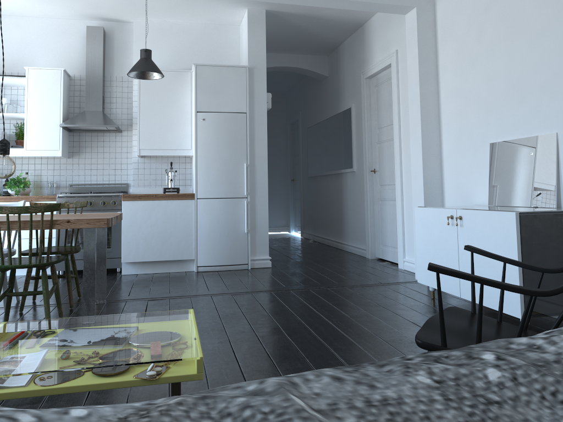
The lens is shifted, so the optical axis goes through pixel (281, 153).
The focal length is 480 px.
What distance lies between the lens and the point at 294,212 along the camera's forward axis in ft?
33.6

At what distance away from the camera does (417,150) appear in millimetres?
4678

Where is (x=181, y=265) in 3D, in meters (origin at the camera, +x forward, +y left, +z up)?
(5.44, 1.12, -1.26)

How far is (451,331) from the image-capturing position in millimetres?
1671

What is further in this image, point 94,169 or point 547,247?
point 547,247

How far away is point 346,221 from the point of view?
713 cm

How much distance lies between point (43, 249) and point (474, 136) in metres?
3.69

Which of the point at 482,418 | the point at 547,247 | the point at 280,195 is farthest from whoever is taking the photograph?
the point at 280,195

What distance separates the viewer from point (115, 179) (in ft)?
20.0

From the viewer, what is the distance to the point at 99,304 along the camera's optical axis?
3829mm

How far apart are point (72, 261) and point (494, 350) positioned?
14.2ft

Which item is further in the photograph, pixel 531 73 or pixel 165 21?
pixel 165 21

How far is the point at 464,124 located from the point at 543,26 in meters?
1.12

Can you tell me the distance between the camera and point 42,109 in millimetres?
5614

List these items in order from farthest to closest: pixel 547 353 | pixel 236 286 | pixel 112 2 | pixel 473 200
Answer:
pixel 112 2
pixel 236 286
pixel 473 200
pixel 547 353

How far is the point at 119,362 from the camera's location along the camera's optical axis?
7105 mm

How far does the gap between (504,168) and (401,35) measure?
89.9 inches

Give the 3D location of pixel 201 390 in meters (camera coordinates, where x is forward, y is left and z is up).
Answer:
(2.14, 0.35, -1.05)

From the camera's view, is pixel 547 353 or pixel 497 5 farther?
pixel 497 5

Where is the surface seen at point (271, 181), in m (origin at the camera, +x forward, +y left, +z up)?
(10.67, 0.21, -0.62)

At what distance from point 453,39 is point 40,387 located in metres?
4.19

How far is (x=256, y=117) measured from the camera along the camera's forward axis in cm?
578

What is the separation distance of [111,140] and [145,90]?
0.86 meters
